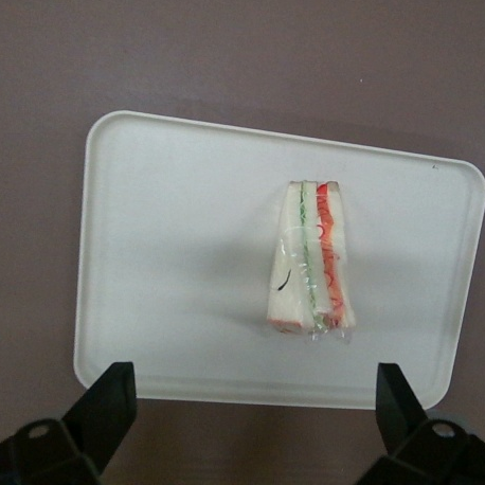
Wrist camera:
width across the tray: 10.5 inches
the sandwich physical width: 2.5 inches
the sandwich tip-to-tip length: 5.3 inches
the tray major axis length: 15.0 inches
